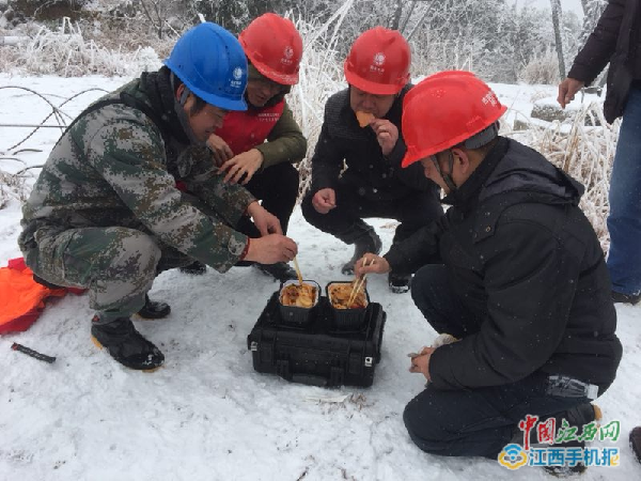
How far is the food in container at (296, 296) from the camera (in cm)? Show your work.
Opposite edges: (280, 295), (317, 295)
Actual size ≈ 16.6 cm
Size in the image = 317 − 280 = 37 px
Focal length ≈ 470 px
Depth = focal length × actual size / size in the image = 470 × 16.6 / 37 = 210.9 cm
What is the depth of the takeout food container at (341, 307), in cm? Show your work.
Opposite edges: (347, 281), (347, 330)
Actual size ≈ 20.7 cm
Size in the image = 330 − 281 = 49 px
Depth = focal length × actual size / size in the image = 470 × 20.7 / 49 = 198.6 cm
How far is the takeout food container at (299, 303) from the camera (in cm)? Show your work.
Opposite edges: (297, 280), (297, 325)
Actual size ≈ 19.1 cm
Size in the image = 325 − 280 = 45 px
Depth = focal length × actual size / size in the image = 470 × 19.1 / 45 = 199.5 cm
